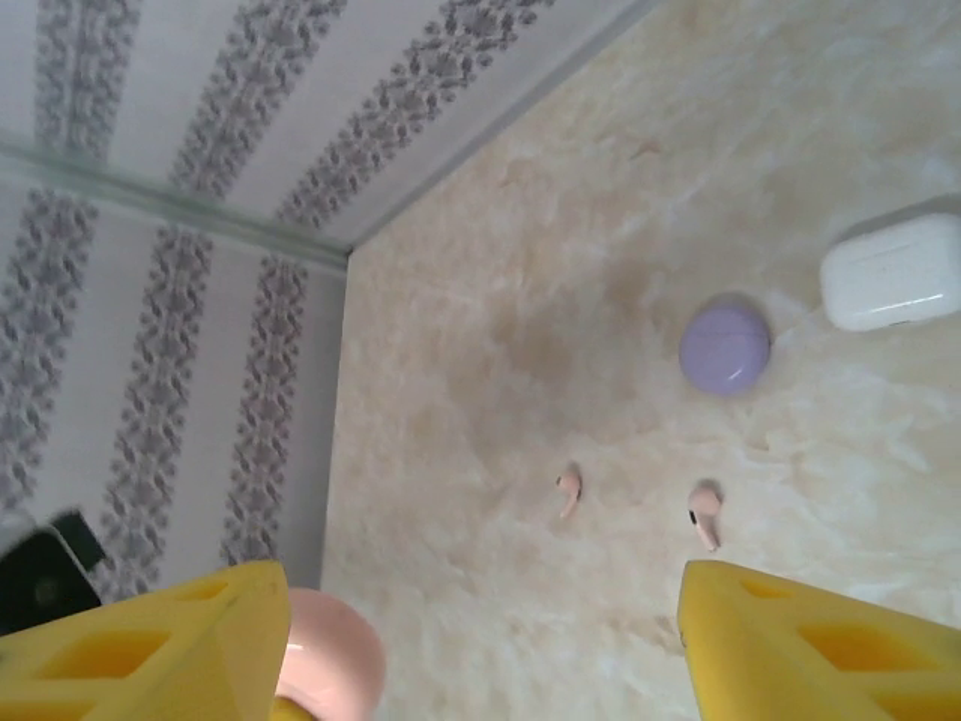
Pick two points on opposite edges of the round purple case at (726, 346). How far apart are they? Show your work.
Actual span ≈ 4.8 cm
Opposite edges: (687, 326), (766, 366)
Span in the image = √((766 - 687)² + (366 - 326)²) = 89 px
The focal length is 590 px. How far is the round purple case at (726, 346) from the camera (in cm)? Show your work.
Depth = focal length · actual span / span in the image = 590 · 4.8 / 89 = 31.8 cm
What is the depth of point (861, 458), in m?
0.27
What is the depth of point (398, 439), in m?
0.62
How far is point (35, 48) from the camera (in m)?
0.54
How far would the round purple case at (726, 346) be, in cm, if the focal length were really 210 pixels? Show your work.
Depth = focal length · actual span / span in the image = 210 · 4.8 / 89 = 11.3 cm
